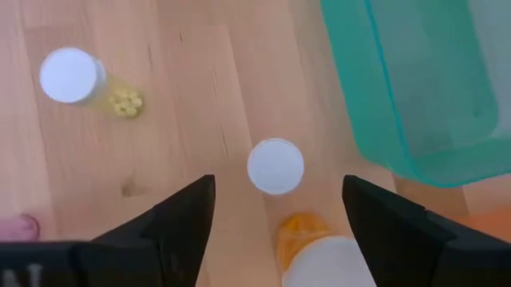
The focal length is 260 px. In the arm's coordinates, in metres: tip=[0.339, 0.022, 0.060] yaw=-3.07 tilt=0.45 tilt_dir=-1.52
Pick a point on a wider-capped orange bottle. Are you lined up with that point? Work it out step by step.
Wider-capped orange bottle: at (320, 254)
Where the gripper would land: (277, 186)
Offset right in the image ≈ 0.017 m
Offset up in the image ≈ -0.028 m
Image right, in the arm's axes = (cos(yaw), sin(yaw)) = (cos(-3.07), sin(-3.07)) = (-0.997, -0.072)
Image up, in the arm's axes = (-sin(yaw), cos(yaw)) = (0.072, -0.997)
Move = offset right · image right + offset up · image up = 0.017 · (-0.997, -0.072) + (-0.028) · (0.072, -0.997) = (-0.019, 0.027) m
Target = tip + move = (0.339, 0.022) + (-0.019, 0.027) = (0.320, 0.049) m
Length of the move = √((-0.019)² + 0.027²) = 0.033 m
Lined up (within 0.02 m)? 0.033 ≥ 0.02, so no
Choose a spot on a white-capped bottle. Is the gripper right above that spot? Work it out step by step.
White-capped bottle: at (275, 166)
Where the gripper would land: (277, 186)
Offset right in the image ≈ -0.001 m
Offset up in the image ≈ 0.009 m
Image right, in the arm's axes = (cos(yaw), sin(yaw)) = (cos(-3.07), sin(-3.07)) = (-0.997, -0.072)
Image up, in the arm's axes = (-sin(yaw), cos(yaw)) = (0.072, -0.997)
Move = offset right · image right + offset up · image up = -0.001 · (-0.997, -0.072) + 0.009 · (0.072, -0.997) = (0.002, -0.009) m
Target = tip + move = (0.339, 0.022) + (0.002, -0.009) = (0.341, 0.013) m
Length of the move = √(0.002² + (-0.009)²) = 0.009 m
Lined up (within 0.02 m)? 0.009 < 0.02, so yes
